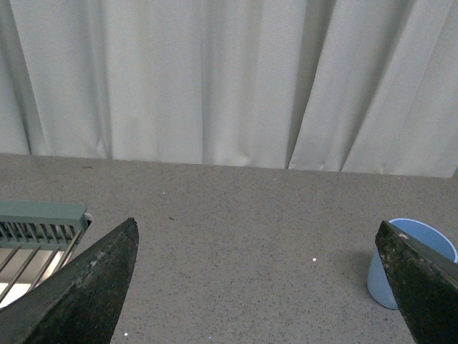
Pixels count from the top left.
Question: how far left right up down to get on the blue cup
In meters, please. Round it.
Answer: Shift it 0.26 meters right and 0.18 meters down.

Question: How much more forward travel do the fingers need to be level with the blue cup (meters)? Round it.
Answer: Still 0.17 meters.

